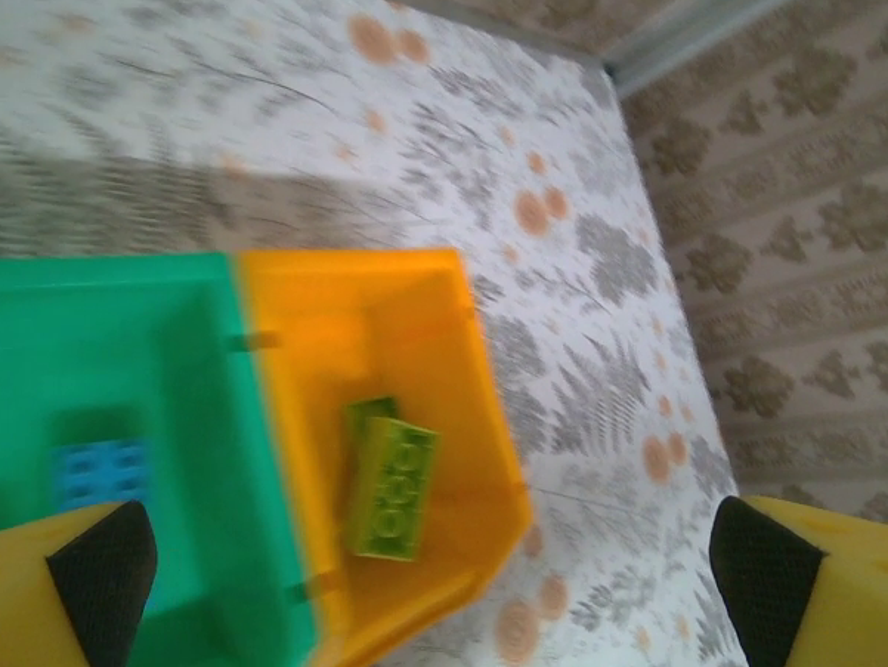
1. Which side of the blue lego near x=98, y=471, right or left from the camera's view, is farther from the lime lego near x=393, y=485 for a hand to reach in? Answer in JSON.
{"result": "left"}
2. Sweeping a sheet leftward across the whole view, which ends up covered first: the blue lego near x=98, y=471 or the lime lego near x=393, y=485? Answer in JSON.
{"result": "the lime lego"}
